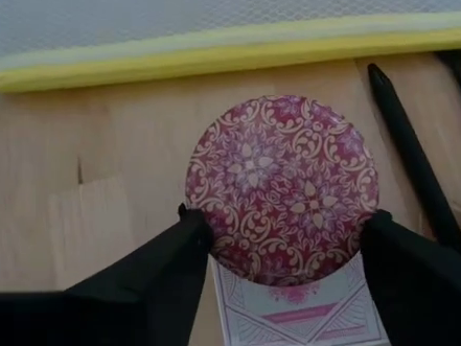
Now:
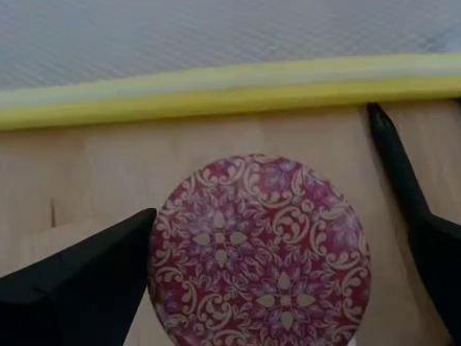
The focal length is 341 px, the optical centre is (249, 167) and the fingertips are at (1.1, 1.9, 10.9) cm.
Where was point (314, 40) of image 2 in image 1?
[315, 1]
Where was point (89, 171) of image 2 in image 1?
[115, 131]
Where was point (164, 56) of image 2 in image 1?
[183, 20]
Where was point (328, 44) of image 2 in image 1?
[330, 9]
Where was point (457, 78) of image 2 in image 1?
[440, 33]
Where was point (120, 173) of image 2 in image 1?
[145, 131]
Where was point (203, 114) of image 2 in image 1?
[220, 73]
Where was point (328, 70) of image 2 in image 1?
[332, 31]
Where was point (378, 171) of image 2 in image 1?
[379, 124]
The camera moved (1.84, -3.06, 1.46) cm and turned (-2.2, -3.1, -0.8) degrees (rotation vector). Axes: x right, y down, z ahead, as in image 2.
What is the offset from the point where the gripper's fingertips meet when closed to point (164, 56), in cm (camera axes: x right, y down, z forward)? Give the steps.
In image 1: (183, 20)
Lens distortion: small
Corrected for the turn = (183, 20) rotated by (2.2, 3.1, 0.8) degrees = (203, 5)
Disparity in y = 5 - 56 = -51 px
Pixels from centre = 5 - 167 = -162 px
Depth = (focal length · move down - pixels from centre · move ahead) / disparity = (341 · (-3.06) - (-162) · 1.46) / (-51) = (-1043.46 - (-236.52)) / (-51) = -806.94 / (-51) = 15.8 cm
Right of the camera = (x - centre x) · depth / focal length = (164 - 249) · 15.8 / 341 = -3.9 cm
Down from the camera = (y - centre y) · depth / focal length = (56 - 167) · 15.8 / 341 = -5.1 cm
From the fingertips = (right, down, depth) - fingertips = (-3.9, -5.1, 15.8) - (1.1, 1.9, 10.9) = (-5.0, -7.0, 4.9) cm
If I closed now, would that point be between the fingertips? no
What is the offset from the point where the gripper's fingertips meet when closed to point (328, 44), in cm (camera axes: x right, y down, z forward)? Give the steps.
In image 1: (330, 9)
Lens distortion: small
Corrected for the turn = (330, 9) rotated by (2.2, 3.1, 0.8) degrees = (354, -8)
Disparity in y = -8 - 44 = -52 px
Pixels from centre = -8 - 167 = -175 px
Depth = (focal length · move down - pixels from centre · move ahead) / disparity = (341 · (-3.06) - (-175) · 1.46) / (-52) = (-1043.46 - (-255.5)) / (-52) = -787.96 / (-52) = 15.2 cm
Right of the camera = (x - centre x) · depth / focal length = (328 - 249) · 15.2 / 341 = 3.5 cm
Down from the camera = (y - centre y) · depth / focal length = (44 - 167) · 15.2 / 341 = -5.5 cm
From the fingertips = (right, down, depth) - fingertips = (3.5, -5.5, 15.2) - (1.1, 1.9, 10.9) = (2.4, -7.4, 4.3) cm
If I closed now, would that point be between the fingertips? no
